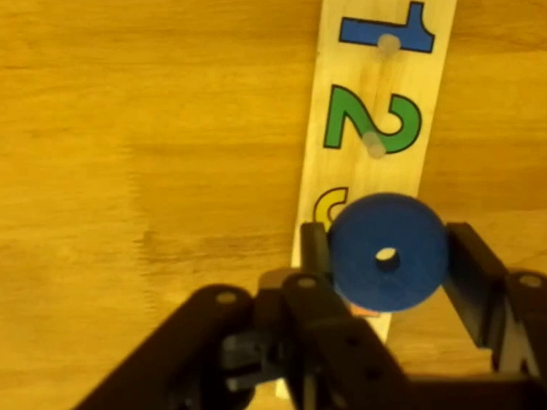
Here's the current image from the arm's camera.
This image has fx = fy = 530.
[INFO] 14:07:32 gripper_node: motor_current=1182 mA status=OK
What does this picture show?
A black gripper holds a round blue piece with a hole in it over a wooden board with colorful numerals and pegs, on a wood-grain surface.
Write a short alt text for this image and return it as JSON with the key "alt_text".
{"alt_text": "Robot-style gripper holding a blue disc with a hole above a numbered wooden peg board"}
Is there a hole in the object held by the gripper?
Yes, the object has a hole through its middle.
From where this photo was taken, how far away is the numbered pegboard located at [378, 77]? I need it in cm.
around 23.2 centimetres
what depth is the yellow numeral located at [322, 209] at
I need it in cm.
around 25.6 centimetres
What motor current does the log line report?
The log line reports a motor current of 1182 mA.
